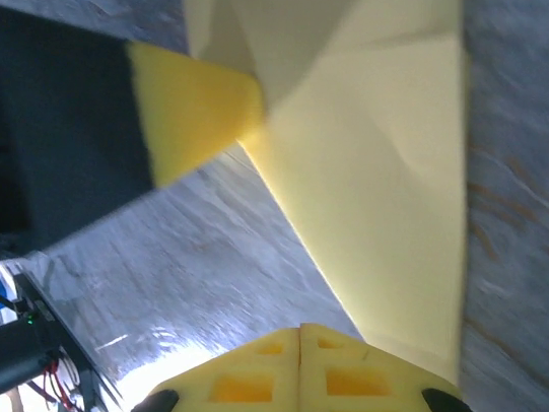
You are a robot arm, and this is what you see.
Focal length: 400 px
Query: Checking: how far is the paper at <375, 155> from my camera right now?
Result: about 9.6 centimeters
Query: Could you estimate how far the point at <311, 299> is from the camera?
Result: about 12.7 centimeters
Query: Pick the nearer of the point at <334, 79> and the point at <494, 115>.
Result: the point at <494, 115>
